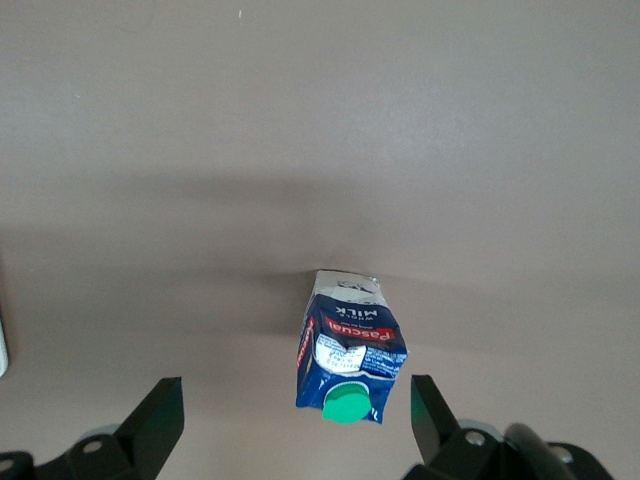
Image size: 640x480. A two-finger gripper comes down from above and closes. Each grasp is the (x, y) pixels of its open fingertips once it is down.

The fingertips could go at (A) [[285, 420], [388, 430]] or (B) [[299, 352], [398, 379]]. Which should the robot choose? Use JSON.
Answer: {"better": "B", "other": "misses"}

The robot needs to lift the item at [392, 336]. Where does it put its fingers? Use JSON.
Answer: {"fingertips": [[293, 356], [401, 382]]}

